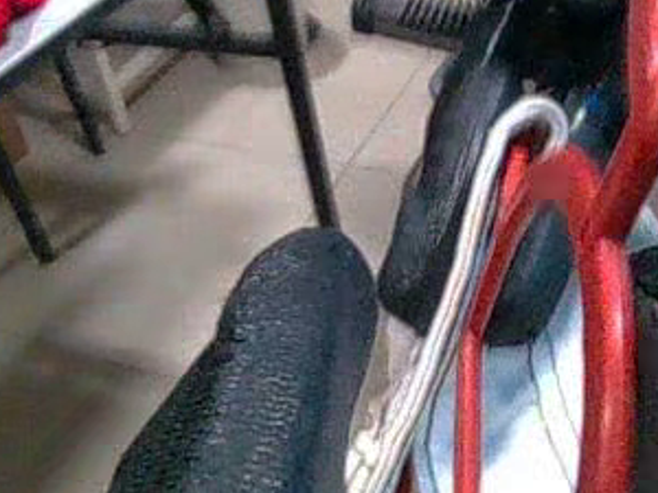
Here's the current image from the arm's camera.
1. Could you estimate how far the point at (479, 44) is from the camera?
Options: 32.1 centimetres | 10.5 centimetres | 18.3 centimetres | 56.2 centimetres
18.3 centimetres
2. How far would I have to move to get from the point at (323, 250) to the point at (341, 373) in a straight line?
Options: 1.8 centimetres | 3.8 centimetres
1.8 centimetres
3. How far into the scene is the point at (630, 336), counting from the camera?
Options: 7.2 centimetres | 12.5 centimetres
7.2 centimetres
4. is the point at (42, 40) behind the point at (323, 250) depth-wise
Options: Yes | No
Yes
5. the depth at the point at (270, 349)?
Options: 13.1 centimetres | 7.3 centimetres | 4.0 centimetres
7.3 centimetres
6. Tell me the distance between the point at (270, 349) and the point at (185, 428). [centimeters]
1.0 centimetres
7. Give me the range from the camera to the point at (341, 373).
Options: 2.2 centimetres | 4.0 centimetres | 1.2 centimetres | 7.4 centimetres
7.4 centimetres
